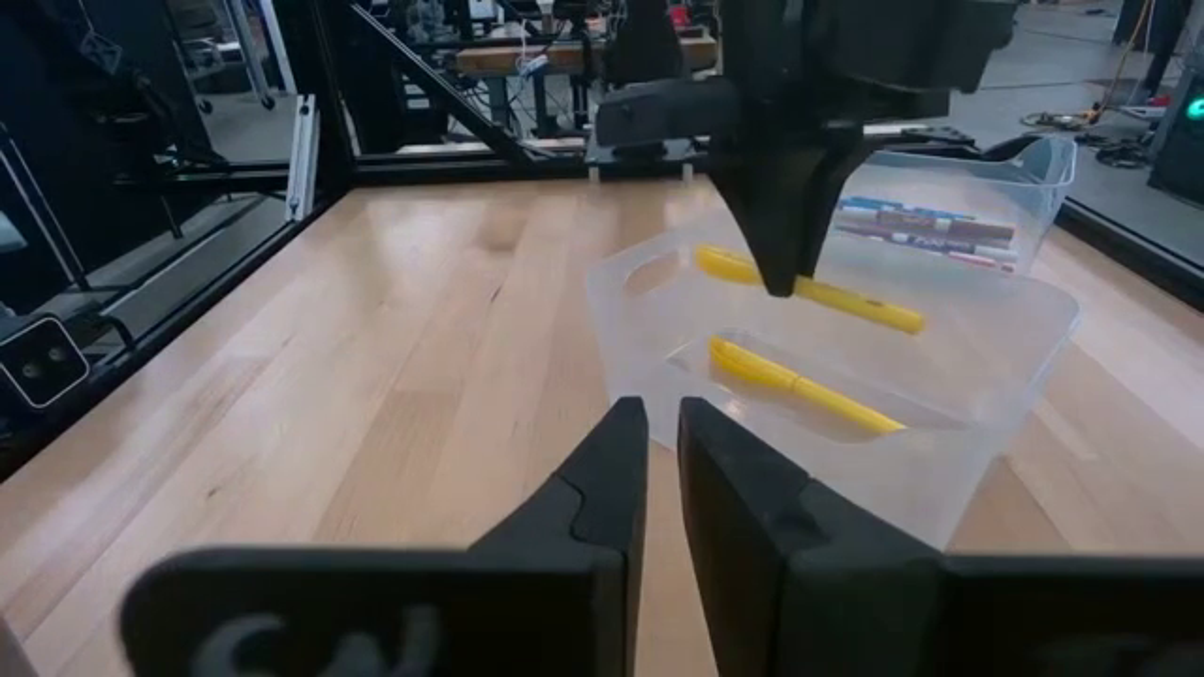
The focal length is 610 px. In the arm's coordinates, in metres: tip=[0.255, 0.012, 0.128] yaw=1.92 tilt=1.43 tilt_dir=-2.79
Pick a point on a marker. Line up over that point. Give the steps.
Marker: pixel (826, 298)
Where the gripper would land: below the image
Error right in the image ≈ 0.096 m
Error up in the image ≈ 0.182 m
Image right, in the arm's axes = (cos(yaw), sin(yaw)) = (cos(1.92), sin(1.92)) = (-0.342, 0.940)
Image up, in the arm's axes = (-sin(yaw), cos(yaw)) = (-0.940, -0.342)
Move = error right × image right + error up × image up = 0.096 × (-0.342, 0.940) + 0.182 × (-0.940, -0.342) = (-0.204, 0.028) m
Target = tip + move = (0.255, 0.012) + (-0.204, 0.028) = (0.051, 0.040) m
Length of the move = √((-0.204)² + 0.028²) = 0.206 m
Already lined up (within 0.02 m)? 0.206 ≥ 0.02, so no
